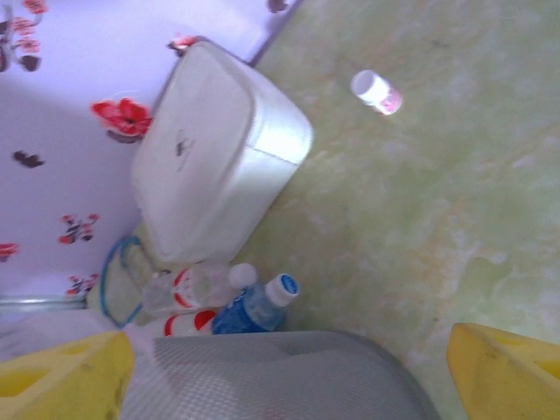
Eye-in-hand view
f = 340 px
Measure how far the surface at (304, 65) and the surface at (395, 45) are from each other. [mm] Answer in a sentence.
Answer:
The distance from the surface at (304, 65) to the surface at (395, 45) is 130 mm.
what depth is the surface at (413, 163) at
[mm] Answer in a sentence.
Answer:
Measured from the camera, the surface at (413, 163) is 327 mm away.
What distance separates the surface at (45, 302) from the camera (mm)? Answer in a sentence.
Answer:
In this image, the depth of the surface at (45, 302) is roughly 862 mm.
what is distance of the surface at (304, 65) to the camera
[mm] Answer in a sentence.
Answer:
The depth of the surface at (304, 65) is 451 mm.
